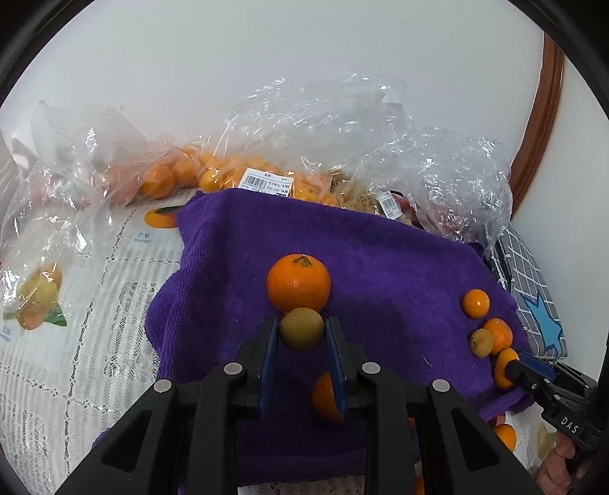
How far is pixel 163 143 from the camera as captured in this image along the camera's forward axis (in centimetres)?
20.8

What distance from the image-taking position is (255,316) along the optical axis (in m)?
0.151

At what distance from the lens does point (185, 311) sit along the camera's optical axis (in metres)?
0.107

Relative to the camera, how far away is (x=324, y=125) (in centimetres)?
27.0

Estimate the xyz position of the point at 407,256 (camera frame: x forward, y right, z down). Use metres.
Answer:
(0.247, 0.121, -0.009)

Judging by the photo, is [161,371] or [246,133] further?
[246,133]

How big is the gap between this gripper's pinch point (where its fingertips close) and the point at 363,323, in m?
0.064

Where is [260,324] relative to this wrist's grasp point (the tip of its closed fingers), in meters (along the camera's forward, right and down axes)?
(0.018, -0.026, 0.005)

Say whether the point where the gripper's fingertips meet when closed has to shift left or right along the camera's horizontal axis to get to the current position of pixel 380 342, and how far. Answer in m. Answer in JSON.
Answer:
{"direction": "right", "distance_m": 0.060}

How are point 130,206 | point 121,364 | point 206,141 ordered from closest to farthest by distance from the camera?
1. point 121,364
2. point 130,206
3. point 206,141

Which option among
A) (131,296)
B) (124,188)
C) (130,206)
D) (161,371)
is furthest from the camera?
(130,206)

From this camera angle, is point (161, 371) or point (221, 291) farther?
point (221, 291)

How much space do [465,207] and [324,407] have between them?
340mm

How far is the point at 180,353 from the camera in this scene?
92 mm

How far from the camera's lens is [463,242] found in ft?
0.956

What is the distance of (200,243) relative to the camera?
142 millimetres

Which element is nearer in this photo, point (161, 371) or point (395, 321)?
point (161, 371)

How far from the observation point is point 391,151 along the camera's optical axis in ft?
0.933

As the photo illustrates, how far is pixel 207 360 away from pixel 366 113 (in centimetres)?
34.5

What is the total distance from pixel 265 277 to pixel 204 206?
0.270 ft

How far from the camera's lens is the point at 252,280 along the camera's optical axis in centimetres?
17.1

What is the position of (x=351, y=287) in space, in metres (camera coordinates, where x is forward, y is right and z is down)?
(0.196, 0.043, 0.020)

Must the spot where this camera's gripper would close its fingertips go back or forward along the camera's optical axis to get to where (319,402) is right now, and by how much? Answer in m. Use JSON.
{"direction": "back", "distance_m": 0.027}

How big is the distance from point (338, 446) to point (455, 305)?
0.199 m

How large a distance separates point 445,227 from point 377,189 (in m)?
0.130

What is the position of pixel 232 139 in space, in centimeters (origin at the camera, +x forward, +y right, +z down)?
(24.3, -8.1, -14.8)

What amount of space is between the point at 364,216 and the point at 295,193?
0.076m
